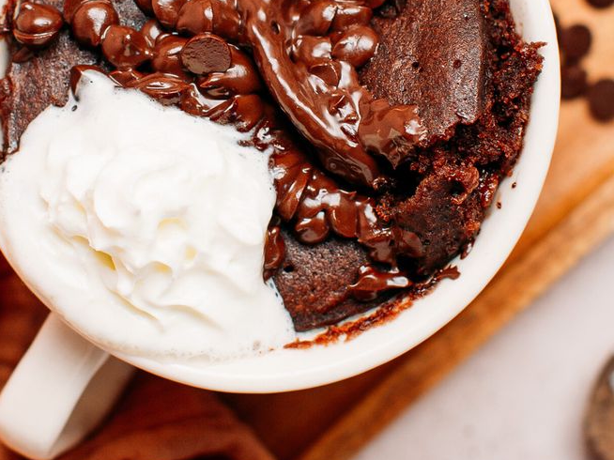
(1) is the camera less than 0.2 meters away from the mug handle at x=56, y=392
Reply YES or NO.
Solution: NO
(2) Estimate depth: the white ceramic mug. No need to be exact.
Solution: 0.25 meters
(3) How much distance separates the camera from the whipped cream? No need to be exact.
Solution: 0.24 meters
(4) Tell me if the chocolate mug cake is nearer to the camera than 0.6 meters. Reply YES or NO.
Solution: YES
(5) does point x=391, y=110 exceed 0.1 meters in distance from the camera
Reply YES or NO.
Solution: YES
